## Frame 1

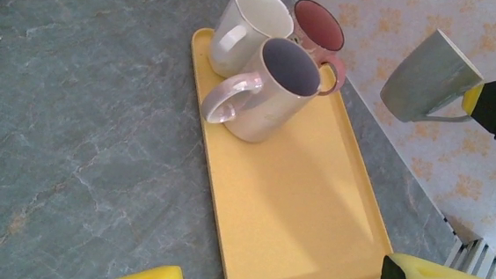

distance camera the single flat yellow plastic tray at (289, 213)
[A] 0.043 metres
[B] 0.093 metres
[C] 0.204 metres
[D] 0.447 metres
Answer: [D]
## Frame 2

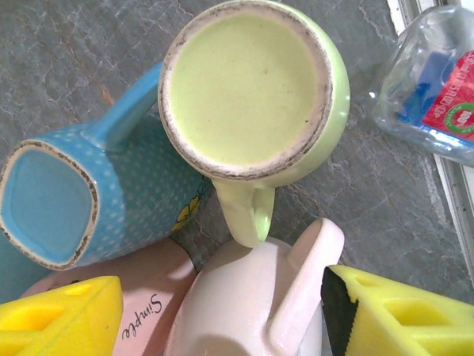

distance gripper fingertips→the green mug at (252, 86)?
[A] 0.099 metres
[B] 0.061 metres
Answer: [B]
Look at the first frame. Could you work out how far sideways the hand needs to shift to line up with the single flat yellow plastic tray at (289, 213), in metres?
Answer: right by 0.011 metres
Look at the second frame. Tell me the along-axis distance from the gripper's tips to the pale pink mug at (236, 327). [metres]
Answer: 0.015 metres
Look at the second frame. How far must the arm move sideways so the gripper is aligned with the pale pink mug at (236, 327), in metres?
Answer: right by 0.007 metres
